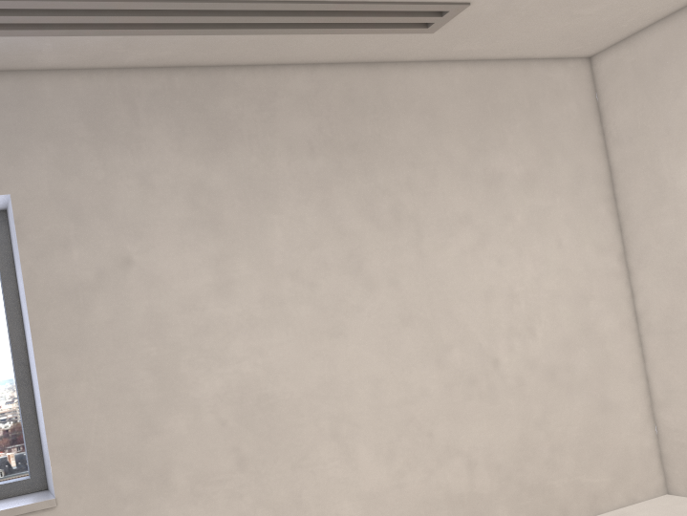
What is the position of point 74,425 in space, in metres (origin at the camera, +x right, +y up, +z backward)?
(-1.26, -0.78, -3.90)

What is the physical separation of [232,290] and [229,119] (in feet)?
2.92

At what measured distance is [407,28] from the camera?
4.34 metres

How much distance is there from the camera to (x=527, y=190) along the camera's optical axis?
5159 mm

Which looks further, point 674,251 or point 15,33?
point 674,251

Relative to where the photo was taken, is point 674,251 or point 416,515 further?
point 674,251

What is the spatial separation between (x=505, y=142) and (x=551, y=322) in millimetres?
1113

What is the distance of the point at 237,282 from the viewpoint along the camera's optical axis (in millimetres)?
4323

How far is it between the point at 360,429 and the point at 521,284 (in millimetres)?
1344

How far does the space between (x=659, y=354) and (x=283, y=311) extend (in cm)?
242

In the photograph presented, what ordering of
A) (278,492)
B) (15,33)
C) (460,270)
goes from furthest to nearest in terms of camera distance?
(460,270) → (278,492) → (15,33)

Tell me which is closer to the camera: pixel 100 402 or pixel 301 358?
pixel 100 402

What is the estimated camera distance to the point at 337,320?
178 inches

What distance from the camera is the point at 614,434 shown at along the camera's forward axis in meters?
5.17

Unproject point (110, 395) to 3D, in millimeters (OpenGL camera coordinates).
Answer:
(-1109, -652, -3986)

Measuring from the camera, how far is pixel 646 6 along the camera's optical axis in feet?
15.3

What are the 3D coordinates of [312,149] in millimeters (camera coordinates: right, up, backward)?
(-166, 584, -4608)

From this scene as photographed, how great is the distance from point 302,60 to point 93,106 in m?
1.14

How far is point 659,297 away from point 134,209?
3.15m

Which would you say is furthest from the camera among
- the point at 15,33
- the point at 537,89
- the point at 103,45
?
the point at 537,89

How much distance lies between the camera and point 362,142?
15.5ft

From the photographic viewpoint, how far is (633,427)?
5238 mm

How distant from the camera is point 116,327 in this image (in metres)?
4.04
